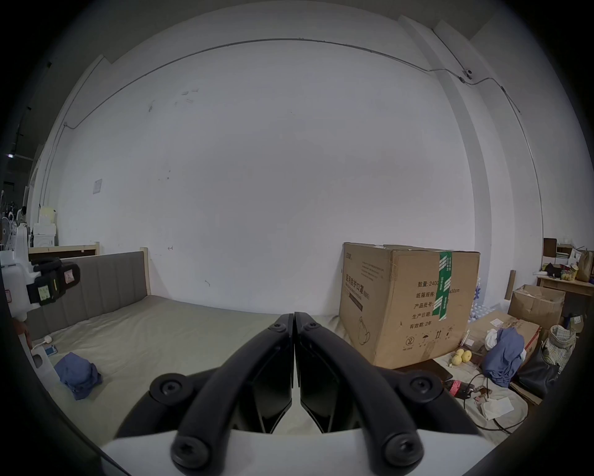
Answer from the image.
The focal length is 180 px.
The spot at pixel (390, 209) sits 112.8 centimetres from the camera.
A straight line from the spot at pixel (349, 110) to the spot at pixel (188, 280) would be 178.9 centimetres long.
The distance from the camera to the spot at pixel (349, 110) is 111.1 centimetres.
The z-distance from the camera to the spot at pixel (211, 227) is 112.3 centimetres.
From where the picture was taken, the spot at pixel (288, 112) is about 111.3 centimetres away.
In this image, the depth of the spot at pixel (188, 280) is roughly 112.3 centimetres.
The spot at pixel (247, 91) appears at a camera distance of 110.7 centimetres.
